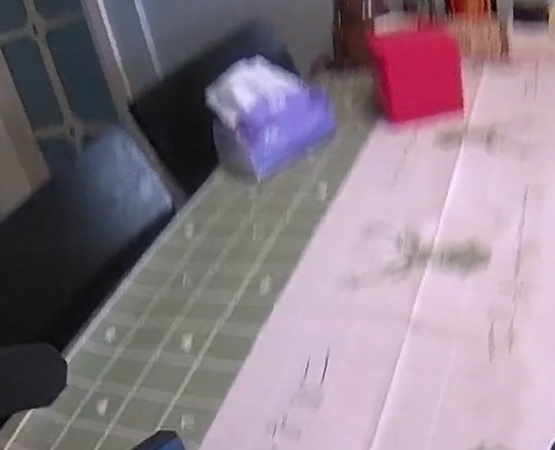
the surface at x=116, y=333 camera depth: 67 centimeters
depth reading for the surface at x=373, y=203: 75 centimeters
line length the surface at x=523, y=40 to the surface at x=301, y=352: 77 centimeters
estimated depth of the surface at x=523, y=40: 104 centimeters
estimated depth of the surface at x=301, y=352: 57 centimeters
more distant: the surface at x=423, y=49 or the surface at x=269, y=250: The surface at x=423, y=49
depth reading for the surface at x=20, y=128: 207 centimeters
est. distance the surface at x=20, y=128 to the surface at x=373, y=203: 169 centimeters
